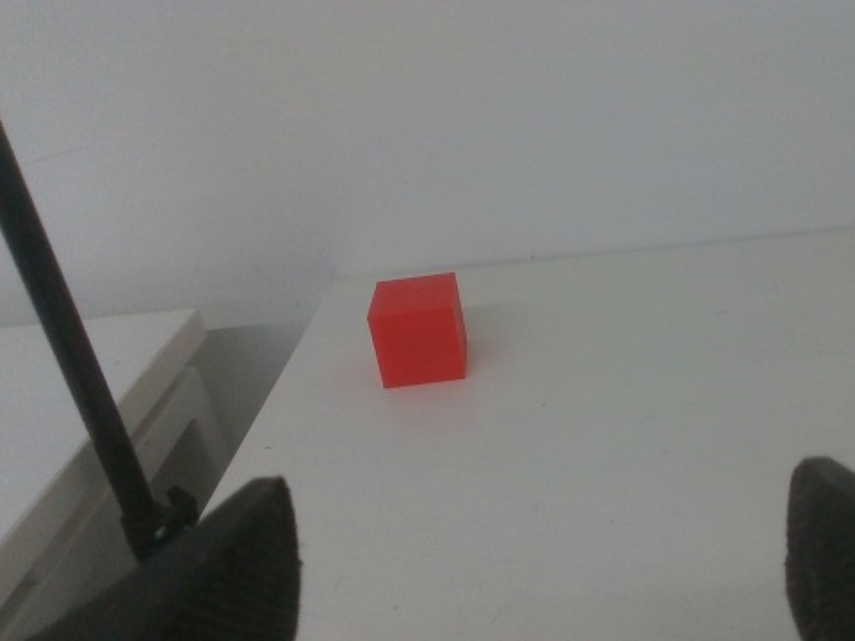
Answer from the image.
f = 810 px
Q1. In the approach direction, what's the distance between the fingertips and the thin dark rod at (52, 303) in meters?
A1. approx. 0.314 m

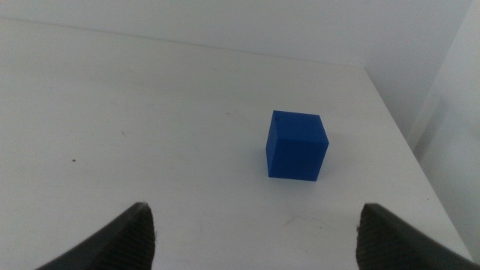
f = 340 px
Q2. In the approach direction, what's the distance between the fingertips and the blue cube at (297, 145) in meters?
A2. approx. 0.206 m

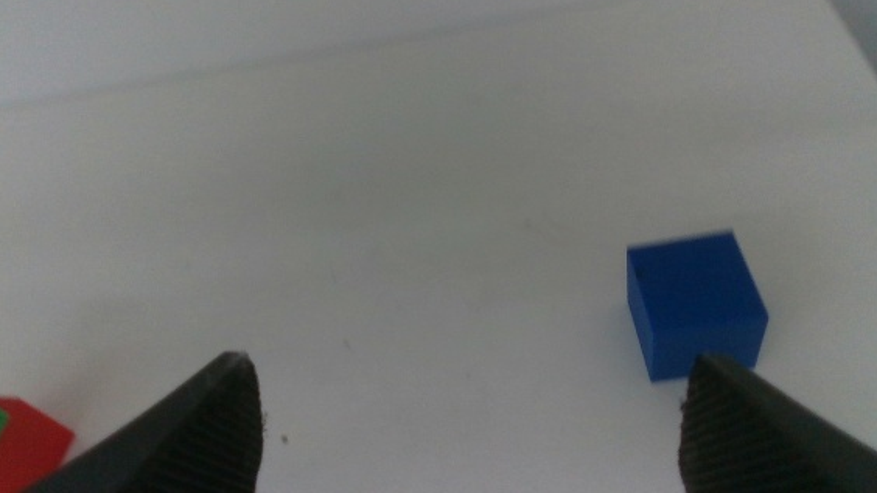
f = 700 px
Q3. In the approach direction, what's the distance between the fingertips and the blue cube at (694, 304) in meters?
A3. approx. 0.185 m

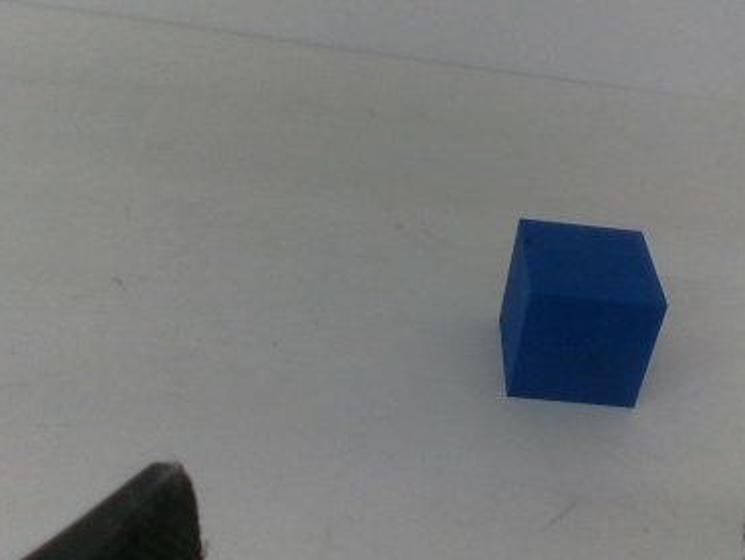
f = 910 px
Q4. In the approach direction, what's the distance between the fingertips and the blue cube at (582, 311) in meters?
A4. approx. 0.207 m

